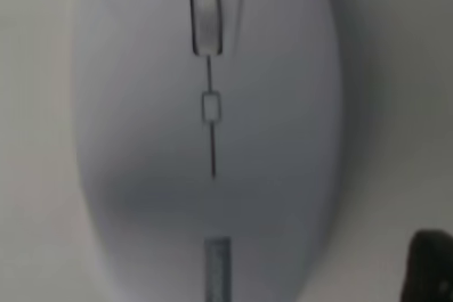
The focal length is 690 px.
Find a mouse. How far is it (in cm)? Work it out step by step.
Position in the image: (207, 72)
Endpoints: (74, 131), (341, 131)
Size in the image = 341 - 74 = 267 px
Real size ≈ 5.8 cm
Depth = focal length · real size / size in the image = 690 · 5.8 / 267 = 15.0 cm
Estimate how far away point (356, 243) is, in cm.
18.1
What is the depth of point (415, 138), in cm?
17.6
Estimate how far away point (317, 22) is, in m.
0.149
